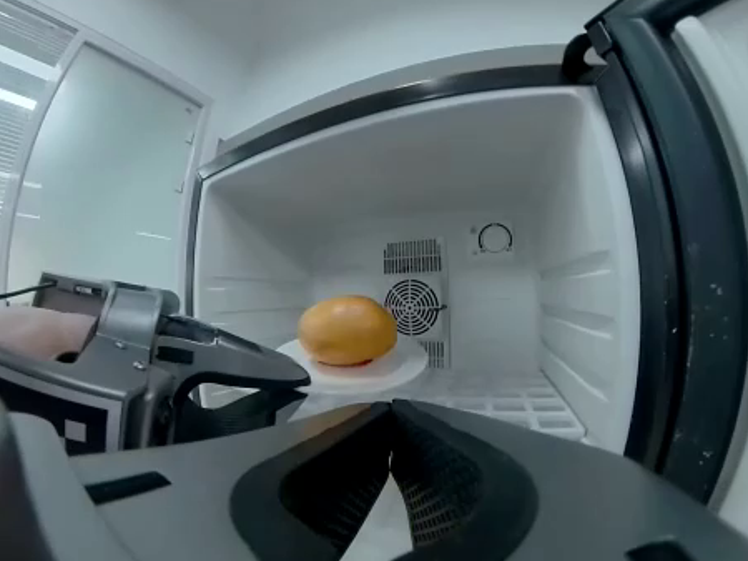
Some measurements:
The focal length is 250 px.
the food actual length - 0.084 metres
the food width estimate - 0.058 metres
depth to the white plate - 0.233 metres
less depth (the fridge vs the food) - the fridge
